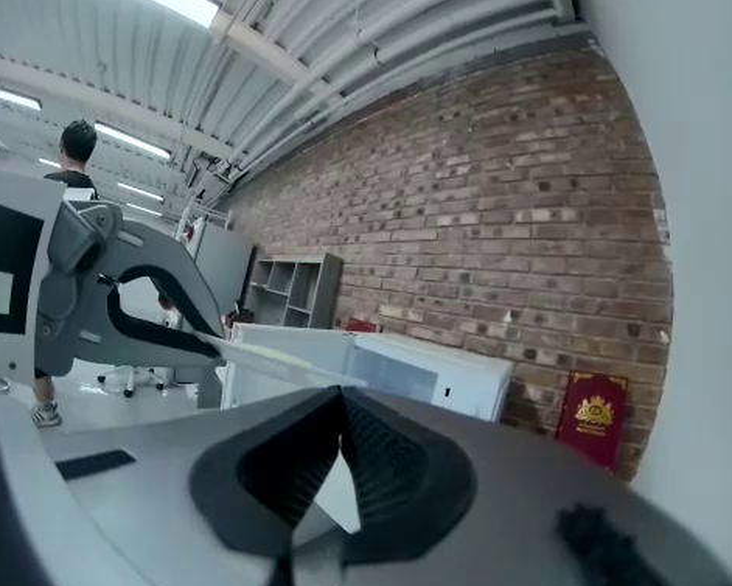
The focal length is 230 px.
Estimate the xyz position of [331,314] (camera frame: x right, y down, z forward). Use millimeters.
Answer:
(-180, 117, 1239)

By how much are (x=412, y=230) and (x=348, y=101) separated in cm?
113.5

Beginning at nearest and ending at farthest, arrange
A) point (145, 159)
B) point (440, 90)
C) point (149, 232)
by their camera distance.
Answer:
point (149, 232) → point (440, 90) → point (145, 159)

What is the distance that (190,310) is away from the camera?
0.147 meters

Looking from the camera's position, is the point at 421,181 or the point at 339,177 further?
the point at 339,177

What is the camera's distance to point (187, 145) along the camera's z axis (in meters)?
2.421

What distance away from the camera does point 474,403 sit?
17.41 inches

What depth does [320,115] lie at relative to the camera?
1479mm

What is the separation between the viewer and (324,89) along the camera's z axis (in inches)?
52.17

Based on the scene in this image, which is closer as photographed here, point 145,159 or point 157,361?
point 157,361

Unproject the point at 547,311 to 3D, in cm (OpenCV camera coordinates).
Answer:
(56.4, 6.8, 64.5)

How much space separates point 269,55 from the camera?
111.2 cm

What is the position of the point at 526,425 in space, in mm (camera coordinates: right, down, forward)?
(502, 418, 627)

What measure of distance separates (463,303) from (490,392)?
44.2cm

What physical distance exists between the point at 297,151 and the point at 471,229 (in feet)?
6.072

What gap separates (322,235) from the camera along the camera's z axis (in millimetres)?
1421

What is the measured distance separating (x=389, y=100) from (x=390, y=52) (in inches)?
13.10

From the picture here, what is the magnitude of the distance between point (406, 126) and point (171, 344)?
4.650 feet

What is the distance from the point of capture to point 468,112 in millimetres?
880

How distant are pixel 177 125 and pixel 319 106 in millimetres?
2261

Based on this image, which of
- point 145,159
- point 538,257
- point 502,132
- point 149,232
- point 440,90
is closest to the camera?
point 149,232

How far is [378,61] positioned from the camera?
98.1 cm
